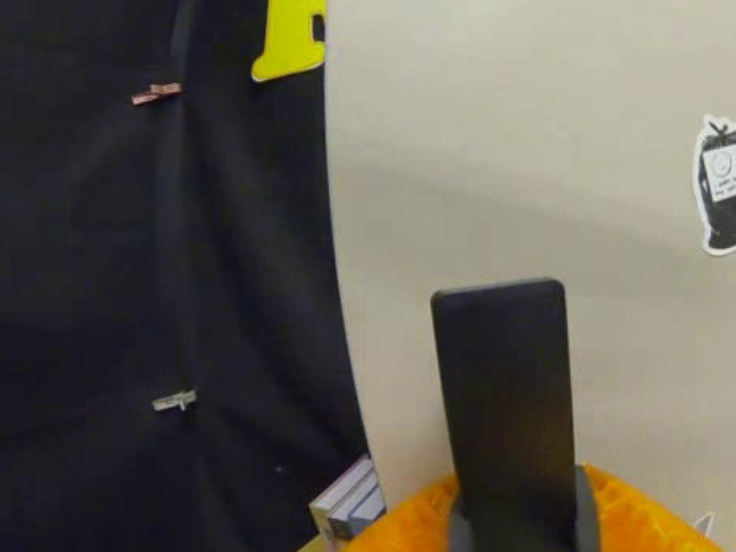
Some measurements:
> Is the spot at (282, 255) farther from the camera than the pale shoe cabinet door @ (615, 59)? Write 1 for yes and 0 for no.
1
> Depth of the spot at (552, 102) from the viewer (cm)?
12.0 cm
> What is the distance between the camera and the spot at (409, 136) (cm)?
12.7 cm
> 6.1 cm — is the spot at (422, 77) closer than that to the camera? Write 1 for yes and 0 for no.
0
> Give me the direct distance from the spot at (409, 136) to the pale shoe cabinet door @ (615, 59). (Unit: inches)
2.4 in
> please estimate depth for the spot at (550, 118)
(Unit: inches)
4.8 in
